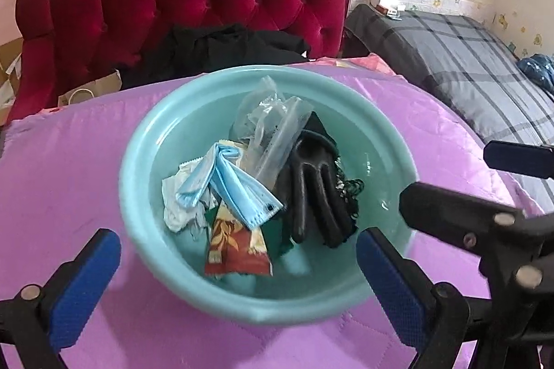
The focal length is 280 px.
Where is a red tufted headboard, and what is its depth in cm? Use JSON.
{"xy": [195, 6], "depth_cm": 86.0}
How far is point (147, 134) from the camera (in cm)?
25.8
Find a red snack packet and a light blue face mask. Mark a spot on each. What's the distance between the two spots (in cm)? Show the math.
Red snack packet: pixel (236, 252), depth ≈ 22.5 cm
Light blue face mask: pixel (236, 185), depth ≈ 23.5 cm
Difference across the image ≈ 5.5 cm
Depth difference = 23.5 − 22.5 = 1.0 cm
Distance = √(difference across the image² + depth difference²) = √(5.5² + 1.0²) = 5.6 cm
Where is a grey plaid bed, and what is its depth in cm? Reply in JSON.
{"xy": [471, 70], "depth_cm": 88.9}
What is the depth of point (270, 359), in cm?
20.9
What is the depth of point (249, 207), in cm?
23.1
